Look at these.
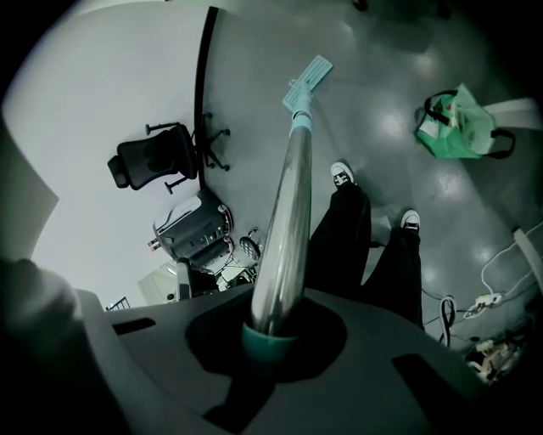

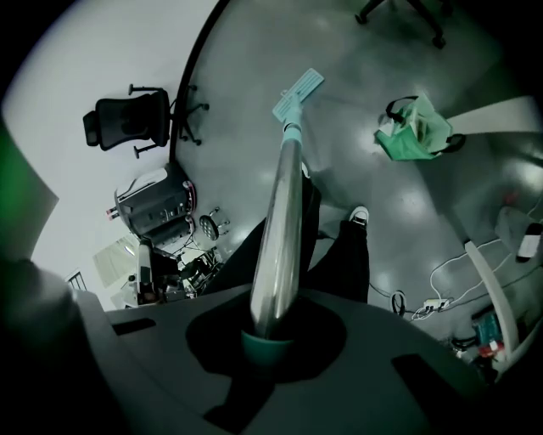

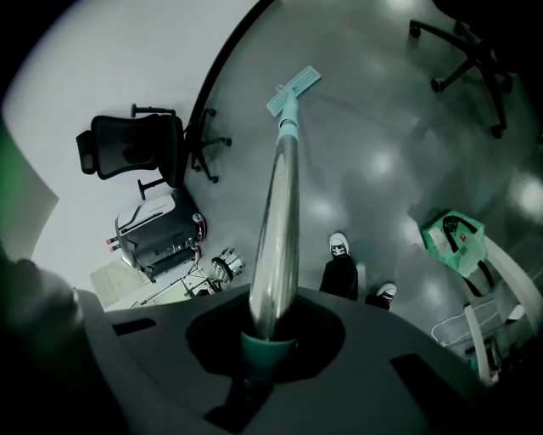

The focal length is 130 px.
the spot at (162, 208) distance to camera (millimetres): 1298
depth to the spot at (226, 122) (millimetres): 866
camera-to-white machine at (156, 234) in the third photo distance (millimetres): 1155
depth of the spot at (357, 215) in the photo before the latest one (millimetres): 626
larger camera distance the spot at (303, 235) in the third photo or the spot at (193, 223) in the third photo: spot at (193, 223) in the third photo
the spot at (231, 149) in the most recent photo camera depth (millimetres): 933
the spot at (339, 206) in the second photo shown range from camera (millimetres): 713
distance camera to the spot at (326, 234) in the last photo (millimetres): 734
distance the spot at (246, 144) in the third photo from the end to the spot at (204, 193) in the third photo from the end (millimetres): 1273
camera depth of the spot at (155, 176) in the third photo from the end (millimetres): 1055
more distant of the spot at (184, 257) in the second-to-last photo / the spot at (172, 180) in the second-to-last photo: spot at (184, 257) in the second-to-last photo
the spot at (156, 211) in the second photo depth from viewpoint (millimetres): 1324
